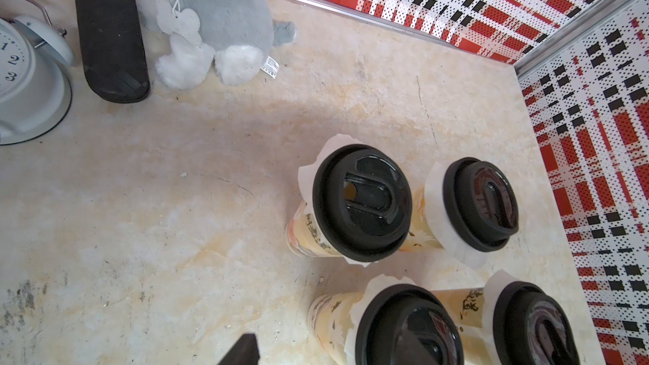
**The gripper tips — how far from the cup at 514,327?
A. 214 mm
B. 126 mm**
A

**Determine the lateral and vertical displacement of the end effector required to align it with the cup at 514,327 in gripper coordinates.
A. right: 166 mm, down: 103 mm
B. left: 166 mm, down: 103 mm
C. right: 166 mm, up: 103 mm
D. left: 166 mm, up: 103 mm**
A

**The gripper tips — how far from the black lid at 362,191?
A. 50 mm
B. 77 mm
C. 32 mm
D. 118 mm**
D

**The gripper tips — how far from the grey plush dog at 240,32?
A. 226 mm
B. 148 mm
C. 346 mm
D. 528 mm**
C

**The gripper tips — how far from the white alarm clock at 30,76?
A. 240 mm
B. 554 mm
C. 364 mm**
C

